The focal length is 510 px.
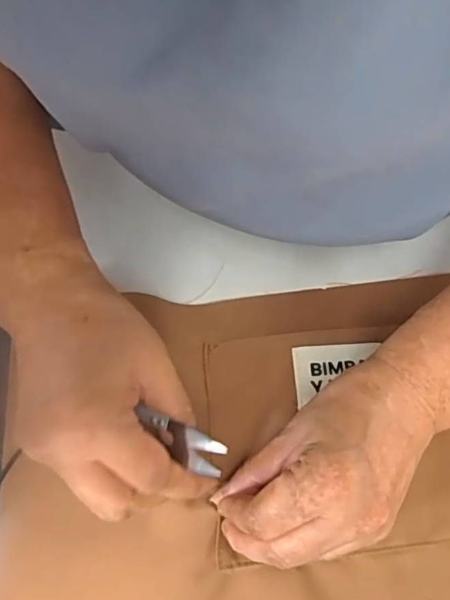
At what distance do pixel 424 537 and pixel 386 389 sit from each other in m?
0.10

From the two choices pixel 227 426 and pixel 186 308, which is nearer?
pixel 227 426

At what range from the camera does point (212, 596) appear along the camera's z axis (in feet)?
0.89

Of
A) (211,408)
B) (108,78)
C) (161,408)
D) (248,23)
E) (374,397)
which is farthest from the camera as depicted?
(211,408)

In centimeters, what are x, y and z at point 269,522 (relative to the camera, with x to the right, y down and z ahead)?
(2.2, 10.2, 23.3)

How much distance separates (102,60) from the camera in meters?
0.18

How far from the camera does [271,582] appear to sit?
0.895 ft

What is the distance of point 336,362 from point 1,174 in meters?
0.21

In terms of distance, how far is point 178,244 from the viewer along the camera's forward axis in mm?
380

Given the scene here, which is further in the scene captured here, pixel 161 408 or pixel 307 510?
pixel 161 408

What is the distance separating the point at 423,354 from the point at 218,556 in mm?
156

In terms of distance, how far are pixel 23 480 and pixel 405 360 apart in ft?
0.73

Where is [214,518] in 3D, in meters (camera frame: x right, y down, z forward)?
(-0.004, 0.122, 0.289)

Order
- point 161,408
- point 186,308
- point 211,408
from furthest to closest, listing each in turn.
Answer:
1. point 186,308
2. point 211,408
3. point 161,408

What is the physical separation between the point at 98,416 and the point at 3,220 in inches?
4.18

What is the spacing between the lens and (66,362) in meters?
0.26

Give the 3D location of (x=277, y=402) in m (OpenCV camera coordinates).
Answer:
(0.034, 0.062, 0.305)

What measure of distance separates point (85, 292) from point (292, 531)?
0.503ft

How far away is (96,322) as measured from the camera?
266mm

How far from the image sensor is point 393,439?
0.792 ft

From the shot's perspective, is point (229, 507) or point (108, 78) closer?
point (108, 78)

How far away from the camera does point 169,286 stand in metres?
0.37

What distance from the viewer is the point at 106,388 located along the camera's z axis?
0.826ft
